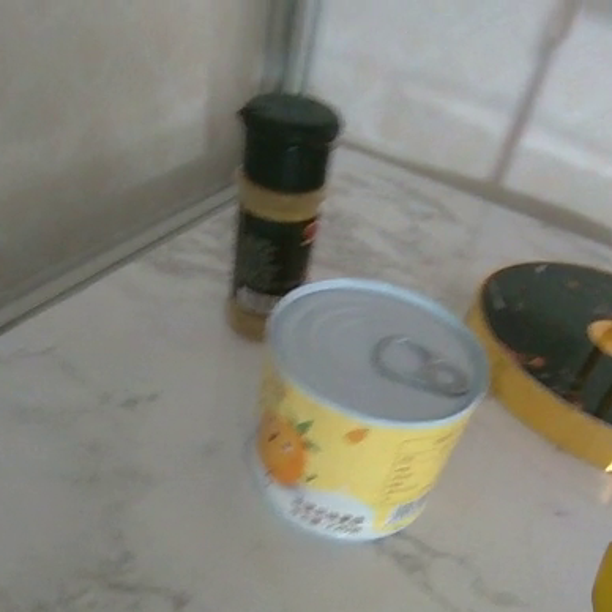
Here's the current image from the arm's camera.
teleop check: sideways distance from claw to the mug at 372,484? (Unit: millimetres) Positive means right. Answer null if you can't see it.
null
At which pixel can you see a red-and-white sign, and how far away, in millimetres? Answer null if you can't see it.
null
